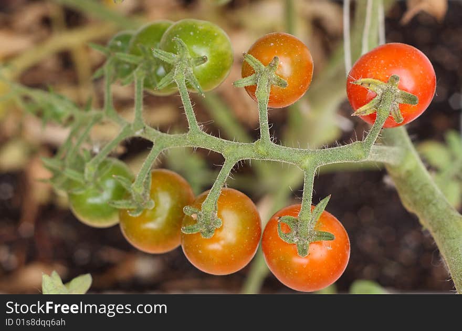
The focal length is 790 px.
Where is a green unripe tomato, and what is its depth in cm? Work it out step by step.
Pixel: (201, 47)
Opposite edges: (177, 21), (227, 75)
Apparent size = √((227 − 177)² + (75 − 21)²) = 74 px
Actual size ≈ 2.3 cm
Depth = focal length × actual size / apparent size = 790 × 2.3 / 74 = 24.6 cm
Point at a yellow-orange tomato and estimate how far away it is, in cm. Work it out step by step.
Pixel: (226, 236)
Opposite edges: (202, 270), (249, 198)
Apparent size = √((249 − 202)² + (270 − 198)²) = 86 px
Actual size ≈ 2.6 cm
Depth = focal length × actual size / apparent size = 790 × 2.6 / 86 = 23.9 cm
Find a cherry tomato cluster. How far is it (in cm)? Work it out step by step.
Pixel: (232, 200)
Opposite edges: (122, 232), (408, 45)
Apparent size = √((408 − 122)² + (232 − 45)²) = 342 px
Actual size ≈ 10.5 cm
Depth = focal length × actual size / apparent size = 790 × 10.5 / 342 = 24.3 cm
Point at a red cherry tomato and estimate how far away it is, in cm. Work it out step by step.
Pixel: (317, 258)
Opposite edges: (261, 245), (347, 261)
Apparent size = √((347 − 261)² + (261 − 245)²) = 87 px
Actual size ≈ 2.6 cm
Depth = focal length × actual size / apparent size = 790 × 2.6 / 87 = 23.6 cm
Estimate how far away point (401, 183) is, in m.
0.258
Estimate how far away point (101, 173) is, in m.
0.269
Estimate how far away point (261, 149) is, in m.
0.226
